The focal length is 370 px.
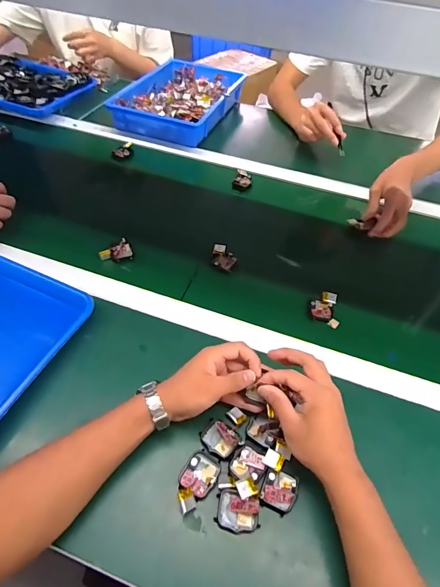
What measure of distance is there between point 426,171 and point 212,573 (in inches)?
29.47

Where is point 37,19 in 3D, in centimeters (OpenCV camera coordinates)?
(-53.6, -80.4, 107.9)

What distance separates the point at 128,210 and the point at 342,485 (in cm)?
135.7

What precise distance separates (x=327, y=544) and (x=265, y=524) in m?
0.06

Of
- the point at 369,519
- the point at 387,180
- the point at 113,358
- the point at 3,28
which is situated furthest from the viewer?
the point at 3,28

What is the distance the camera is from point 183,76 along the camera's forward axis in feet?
3.40

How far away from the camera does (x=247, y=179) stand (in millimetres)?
785

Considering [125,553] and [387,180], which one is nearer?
[125,553]

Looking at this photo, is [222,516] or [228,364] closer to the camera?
[222,516]

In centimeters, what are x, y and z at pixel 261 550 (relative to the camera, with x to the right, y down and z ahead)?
(4.3, 26.5, 37.9)

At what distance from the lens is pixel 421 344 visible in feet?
1.83

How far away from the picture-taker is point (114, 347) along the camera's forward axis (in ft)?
1.81

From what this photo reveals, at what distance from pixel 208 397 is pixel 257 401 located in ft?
0.21

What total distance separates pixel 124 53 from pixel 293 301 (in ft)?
3.00

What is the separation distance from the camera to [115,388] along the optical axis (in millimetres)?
555

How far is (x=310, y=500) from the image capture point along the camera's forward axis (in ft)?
1.33

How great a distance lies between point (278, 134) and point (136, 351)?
26.93 inches

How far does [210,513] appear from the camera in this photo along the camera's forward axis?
398 millimetres

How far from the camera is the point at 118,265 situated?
25.42 inches

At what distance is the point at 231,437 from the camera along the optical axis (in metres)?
0.44

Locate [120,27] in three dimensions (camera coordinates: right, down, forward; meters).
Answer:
(-0.286, -0.767, 1.057)

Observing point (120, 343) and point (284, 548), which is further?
point (120, 343)

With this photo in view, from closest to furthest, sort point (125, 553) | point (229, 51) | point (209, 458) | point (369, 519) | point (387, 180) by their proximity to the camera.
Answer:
point (369, 519)
point (125, 553)
point (209, 458)
point (387, 180)
point (229, 51)
